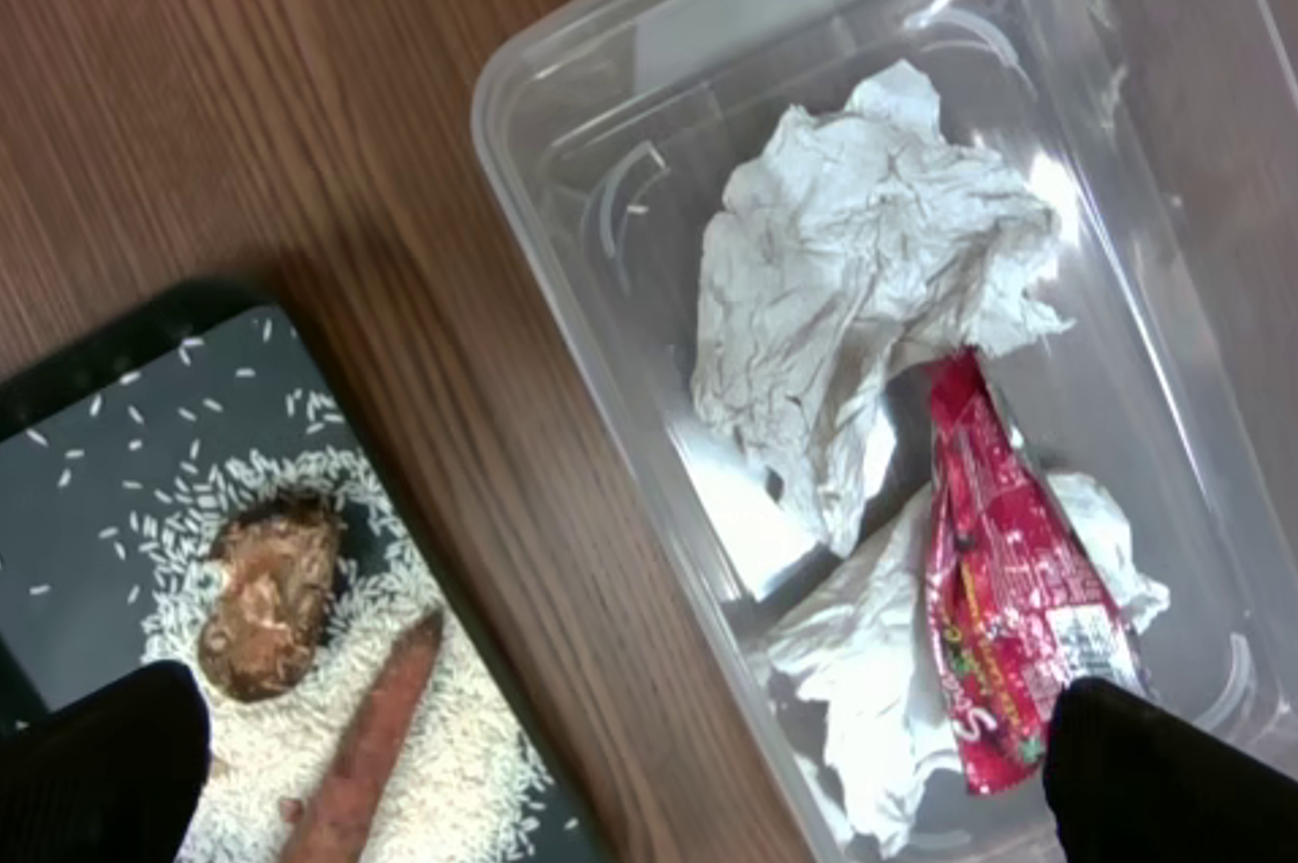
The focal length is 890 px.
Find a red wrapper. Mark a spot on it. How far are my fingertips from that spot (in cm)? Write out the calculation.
Where the fingertips would meet: pixel (621, 713), depth ≈ 9.5 cm
Red wrapper: pixel (1027, 628), depth ≈ 27.3 cm
Ahead = object depth - fingertip depth = 27.3 - 9.5 = 17.8 cm
Right of the fingertips ≈ 12.4 cm
Down from the fingertips ≈ 3.7 cm
Straight-line distance = √(ahead² + right² + down²) = √(17.8² + 12.4² + 3.7²) = 22.0 cm
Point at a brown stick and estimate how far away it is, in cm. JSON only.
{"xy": [395, 696], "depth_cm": 29.4}
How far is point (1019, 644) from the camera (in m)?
0.274
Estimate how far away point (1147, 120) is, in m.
0.285
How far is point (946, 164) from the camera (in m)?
0.278
